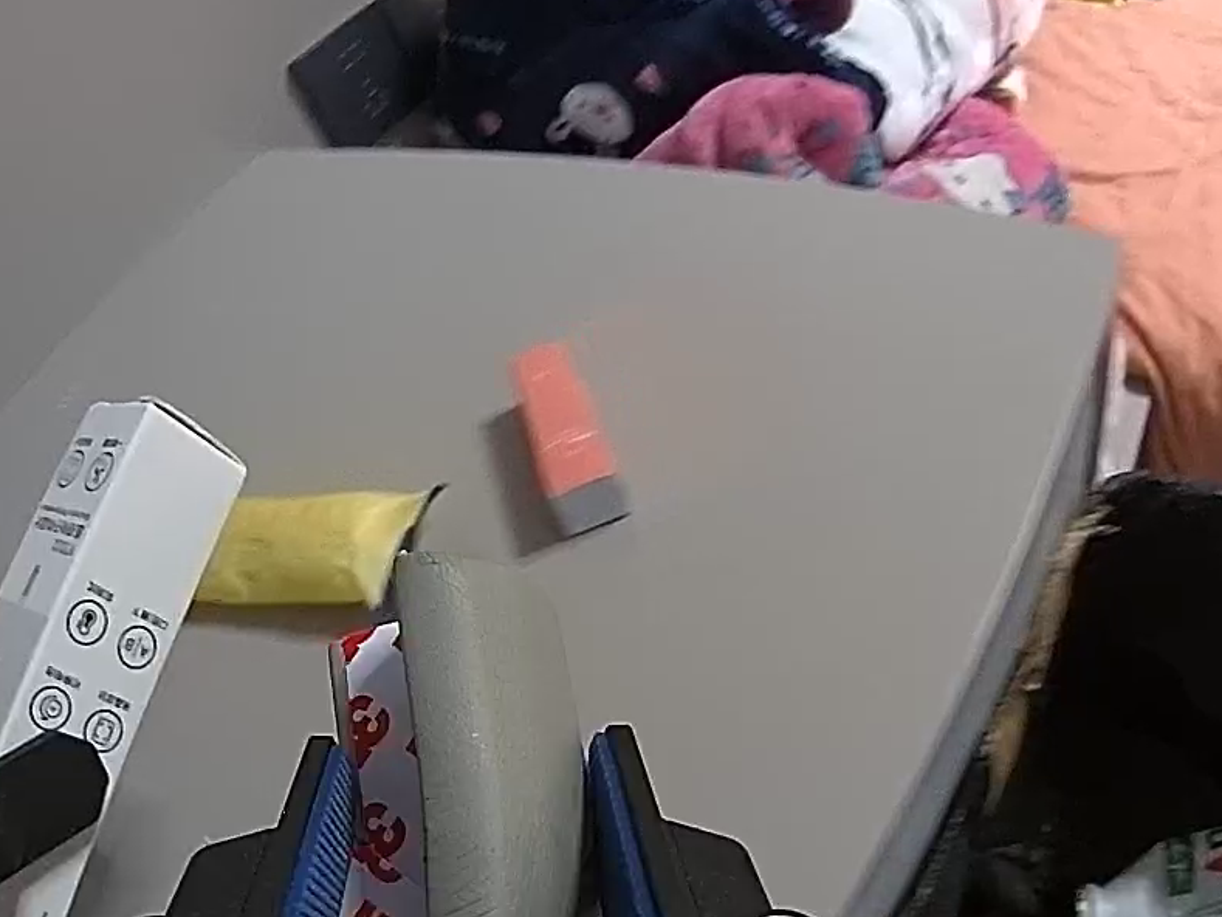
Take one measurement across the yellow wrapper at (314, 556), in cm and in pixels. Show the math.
True size ≈ 3.4 cm
Opposite edges: (313, 496), (315, 603)
Apparent size = √((315 - 313)² + (603 - 496)²) = 107 px
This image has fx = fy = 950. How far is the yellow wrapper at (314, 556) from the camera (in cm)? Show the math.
Distance from the camera = focal length × true size / apparent size = 950 × 3.4 / 107 = 30.2 cm
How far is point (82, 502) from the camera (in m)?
0.162
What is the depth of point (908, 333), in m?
0.272
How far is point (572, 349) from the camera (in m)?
0.329
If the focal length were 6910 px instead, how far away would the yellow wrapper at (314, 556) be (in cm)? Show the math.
Distance from the camera = focal length × true size / apparent size = 6910 × 3.4 / 107 = 219.6 cm
